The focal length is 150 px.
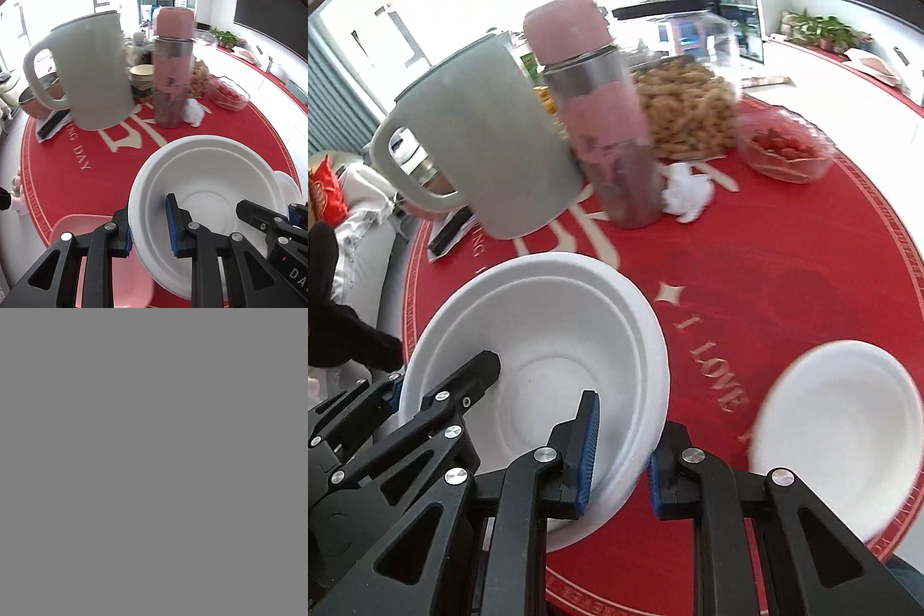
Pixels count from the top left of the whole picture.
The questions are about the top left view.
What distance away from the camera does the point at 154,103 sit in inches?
10.61

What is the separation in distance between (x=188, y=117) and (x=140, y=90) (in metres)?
0.126

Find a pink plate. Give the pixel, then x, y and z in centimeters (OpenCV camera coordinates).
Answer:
(118, 268), at (-4.8, 15.2, 14.7)

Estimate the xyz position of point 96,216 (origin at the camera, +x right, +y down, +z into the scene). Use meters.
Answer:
(-0.071, 0.076, 0.159)

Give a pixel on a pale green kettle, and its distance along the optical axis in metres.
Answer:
[91, 71], 0.210 metres

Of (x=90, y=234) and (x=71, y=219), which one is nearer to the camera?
(x=90, y=234)

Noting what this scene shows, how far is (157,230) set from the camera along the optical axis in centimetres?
9.1

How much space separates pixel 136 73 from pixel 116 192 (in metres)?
0.257

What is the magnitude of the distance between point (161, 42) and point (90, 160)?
23.3cm

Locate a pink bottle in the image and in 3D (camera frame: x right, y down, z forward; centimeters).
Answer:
(172,71), at (2.8, -12.5, 19.3)

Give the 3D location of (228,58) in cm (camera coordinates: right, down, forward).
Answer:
(84.0, -109.9, 123.4)

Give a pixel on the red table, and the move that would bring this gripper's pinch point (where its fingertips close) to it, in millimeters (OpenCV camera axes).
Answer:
[99,170], offset (-95, -13, 114)

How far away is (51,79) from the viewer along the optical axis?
0.323 metres

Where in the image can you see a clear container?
[229, 93]

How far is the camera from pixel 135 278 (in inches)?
5.49

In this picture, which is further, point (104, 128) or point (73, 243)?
point (104, 128)

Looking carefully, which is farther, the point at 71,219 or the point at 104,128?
the point at 104,128

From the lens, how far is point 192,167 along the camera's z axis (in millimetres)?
128

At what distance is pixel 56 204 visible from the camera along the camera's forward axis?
0.204 meters

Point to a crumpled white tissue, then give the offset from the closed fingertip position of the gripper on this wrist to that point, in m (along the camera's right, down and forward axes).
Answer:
[194, 111], offset (0.089, -0.132, 0.164)

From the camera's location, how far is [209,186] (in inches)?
5.34

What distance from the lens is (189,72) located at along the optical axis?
0.669 ft

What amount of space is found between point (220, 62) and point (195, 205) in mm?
1850
